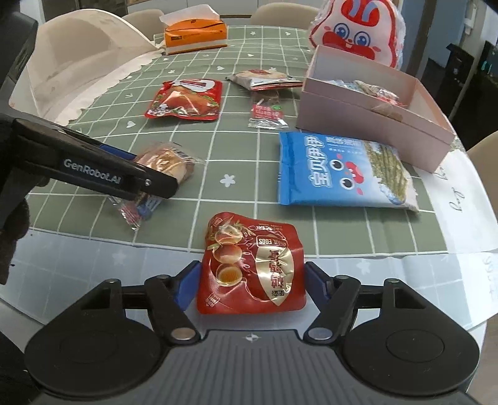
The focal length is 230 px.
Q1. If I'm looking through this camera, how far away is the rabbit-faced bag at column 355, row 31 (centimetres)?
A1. Somewhere near 33.9 centimetres.

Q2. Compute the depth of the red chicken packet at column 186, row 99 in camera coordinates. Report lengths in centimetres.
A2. About 28.0 centimetres.

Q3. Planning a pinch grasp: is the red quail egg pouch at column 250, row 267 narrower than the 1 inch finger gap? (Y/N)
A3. N

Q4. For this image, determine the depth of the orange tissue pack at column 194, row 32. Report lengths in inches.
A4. Maybe 16.9 inches.

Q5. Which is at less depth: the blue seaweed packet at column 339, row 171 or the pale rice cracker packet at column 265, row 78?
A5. It's the blue seaweed packet.

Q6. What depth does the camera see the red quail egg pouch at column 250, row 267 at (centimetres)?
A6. The depth is 12.4 centimetres.

